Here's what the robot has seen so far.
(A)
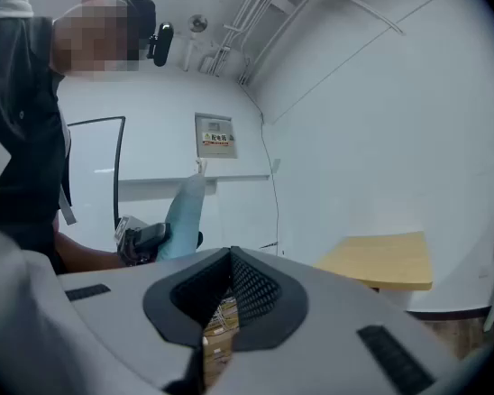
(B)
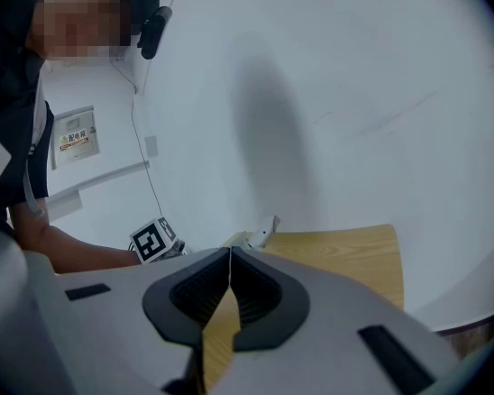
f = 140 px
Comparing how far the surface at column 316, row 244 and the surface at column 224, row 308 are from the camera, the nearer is the surface at column 224, row 308.
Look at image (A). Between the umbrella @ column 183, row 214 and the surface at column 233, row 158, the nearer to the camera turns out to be the umbrella @ column 183, row 214.
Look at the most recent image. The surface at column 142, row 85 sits 0.77 m from the camera.
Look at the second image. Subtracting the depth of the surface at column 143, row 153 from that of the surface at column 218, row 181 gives -0.35 m.
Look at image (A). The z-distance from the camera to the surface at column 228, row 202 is 1.36 m.
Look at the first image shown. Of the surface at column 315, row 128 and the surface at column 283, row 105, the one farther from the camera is the surface at column 283, row 105.
